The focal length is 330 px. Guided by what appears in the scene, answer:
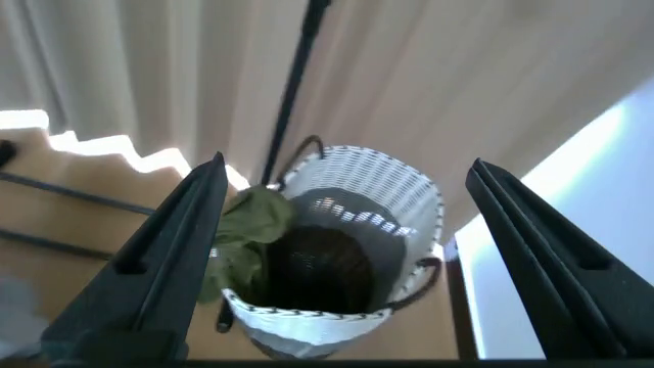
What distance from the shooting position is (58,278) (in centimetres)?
84.4

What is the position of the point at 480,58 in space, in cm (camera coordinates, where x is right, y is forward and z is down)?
(36.9, 79.3, -30.7)

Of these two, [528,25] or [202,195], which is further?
[528,25]

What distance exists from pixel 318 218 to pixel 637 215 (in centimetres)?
74.9

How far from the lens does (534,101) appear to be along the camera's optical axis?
0.880 m

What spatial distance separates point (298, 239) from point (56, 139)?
0.822 metres

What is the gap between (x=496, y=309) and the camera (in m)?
1.026

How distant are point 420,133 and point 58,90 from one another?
3.351 feet

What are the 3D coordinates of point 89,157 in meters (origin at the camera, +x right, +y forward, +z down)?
(-0.773, 1.075, -0.096)

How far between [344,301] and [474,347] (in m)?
0.440

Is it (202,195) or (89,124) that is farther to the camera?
(89,124)

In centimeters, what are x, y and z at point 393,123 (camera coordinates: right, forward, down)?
(19.1, 94.8, -18.1)

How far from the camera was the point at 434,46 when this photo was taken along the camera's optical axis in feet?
2.538

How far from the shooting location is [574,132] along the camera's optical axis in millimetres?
928

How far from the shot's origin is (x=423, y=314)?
44.82 inches

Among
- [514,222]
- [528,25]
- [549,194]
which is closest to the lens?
[514,222]

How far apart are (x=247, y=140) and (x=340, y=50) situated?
0.406 metres

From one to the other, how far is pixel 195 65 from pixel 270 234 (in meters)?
0.543

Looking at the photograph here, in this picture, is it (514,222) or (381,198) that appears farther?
(381,198)

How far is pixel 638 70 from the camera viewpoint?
77.3 centimetres

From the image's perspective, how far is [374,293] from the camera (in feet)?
3.070

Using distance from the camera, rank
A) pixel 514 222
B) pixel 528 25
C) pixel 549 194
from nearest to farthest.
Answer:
pixel 514 222, pixel 528 25, pixel 549 194

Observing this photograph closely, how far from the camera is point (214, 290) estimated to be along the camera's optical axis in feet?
1.664
